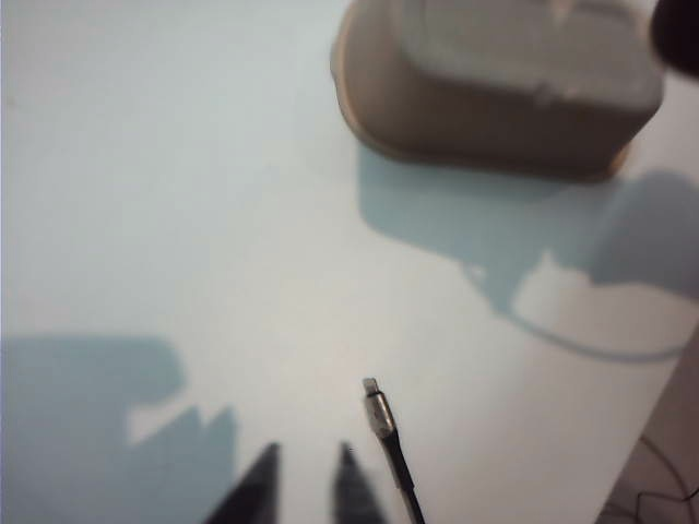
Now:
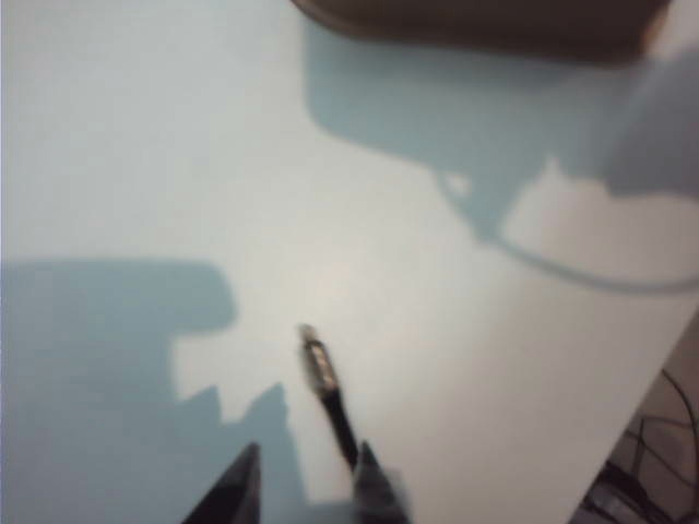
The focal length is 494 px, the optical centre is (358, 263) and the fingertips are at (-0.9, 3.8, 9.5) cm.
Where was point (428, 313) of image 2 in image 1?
[459, 374]
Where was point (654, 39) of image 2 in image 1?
[620, 166]
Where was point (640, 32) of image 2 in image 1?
[609, 161]
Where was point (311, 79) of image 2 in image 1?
[363, 189]
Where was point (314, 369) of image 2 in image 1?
[378, 414]
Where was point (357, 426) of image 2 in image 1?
[410, 462]
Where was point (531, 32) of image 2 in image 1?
[529, 160]
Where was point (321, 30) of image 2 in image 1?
[372, 153]
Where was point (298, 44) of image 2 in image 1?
[355, 163]
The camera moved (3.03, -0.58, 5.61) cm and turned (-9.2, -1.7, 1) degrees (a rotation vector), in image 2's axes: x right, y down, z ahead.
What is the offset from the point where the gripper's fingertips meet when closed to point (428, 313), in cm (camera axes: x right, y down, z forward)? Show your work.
In image 1: (459, 374)
Lens distortion: small
With the camera's turn undone = (459, 374) rotated by (9.2, 1.7, -1) degrees = (473, 291)
Parallax in x = 473 − 428 = 45 px
Pixels from centre = 473 − 358 = 115 px
Depth = (focal length × move right − pixels from centre × move ahead) / parallax = (494 × 3.03 − 115 × 5.61) / 45 = (1496.82 − 645.15) / 45 = 851.67 / 45 = 18.9 cm
Right of the camera = (x − centre x) × depth / focal length = (428 − 358) × 18.9 / 494 = 2.7 cm
Down from the camera = (y − centre y) × depth / focal length = (313 − 263) × 18.9 / 494 = 1.9 cm
From the fingertips = (right, down, depth) − fingertips = (2.7, 1.9, 18.9) − (-0.9, 3.8, 9.5) = (3.6, -1.9, 9.4) cm
Between the fingers? no
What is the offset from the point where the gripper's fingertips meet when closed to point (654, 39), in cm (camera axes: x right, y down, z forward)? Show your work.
In image 1: (620, 166)
Lens distortion: small
With the camera's turn undone = (620, 166) rotated by (9.2, 1.7, -1) degrees = (650, 73)
Parallax in y = 73 − 39 = 34 px
Pixels from centre = 73 − 263 = -190 px
Depth = (focal length × move down − pixels from centre × move ahead) / parallax = (494 × (-0.58) − (-190) × 5.61) / 34 = (-286.52 − (-1065.9)) / 34 = 779.38 / 34 = 22.9 cm
Right of the camera = (x − centre x) × depth / focal length = (654 − 358) × 22.9 / 494 = 13.7 cm
Down from the camera = (y − centre y) × depth / focal length = (39 − 263) × 22.9 / 494 = -10.4 cm
From the fingertips = (right, down, depth) − fingertips = (13.7, -10.4, 22.9) − (-0.9, 3.8, 9.5) = (14.6, -14.2, 13.4) cm
Between the fingers? no
